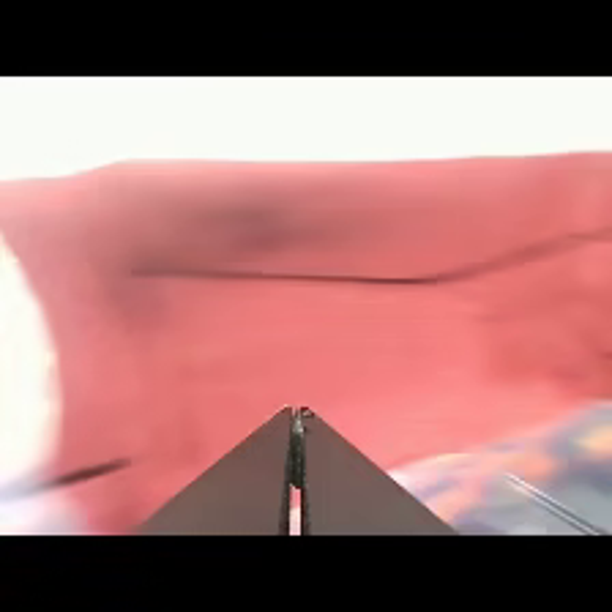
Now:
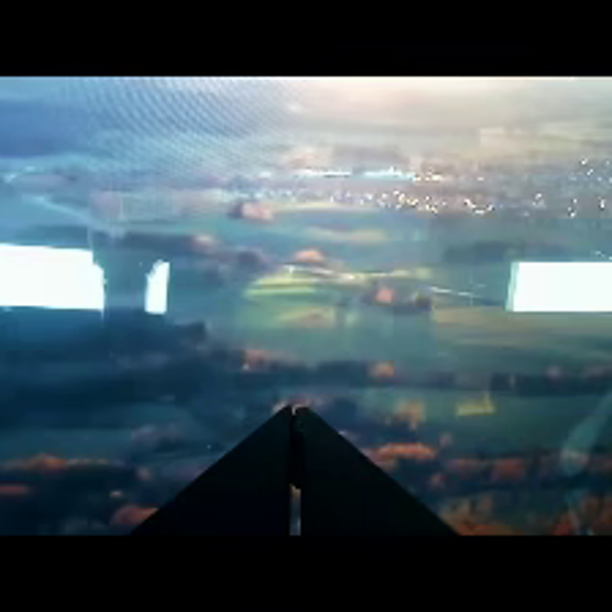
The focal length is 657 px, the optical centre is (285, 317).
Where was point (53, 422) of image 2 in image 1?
out of view
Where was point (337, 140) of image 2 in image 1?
out of view
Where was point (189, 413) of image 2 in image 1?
out of view
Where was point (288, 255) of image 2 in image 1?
out of view
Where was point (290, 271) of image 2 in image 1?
out of view
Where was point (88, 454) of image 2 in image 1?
out of view
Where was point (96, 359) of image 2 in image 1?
out of view
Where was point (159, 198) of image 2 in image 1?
out of view
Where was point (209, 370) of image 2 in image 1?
out of view
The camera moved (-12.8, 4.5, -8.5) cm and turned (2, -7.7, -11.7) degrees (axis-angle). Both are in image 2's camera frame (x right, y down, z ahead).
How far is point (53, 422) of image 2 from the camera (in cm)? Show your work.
In image 1: out of view, so can't triangulate
Depth by eye ~ 42.1 cm
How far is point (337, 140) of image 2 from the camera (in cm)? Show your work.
In image 1: out of view, so can't triangulate
Depth by eye ~ 40.5 cm
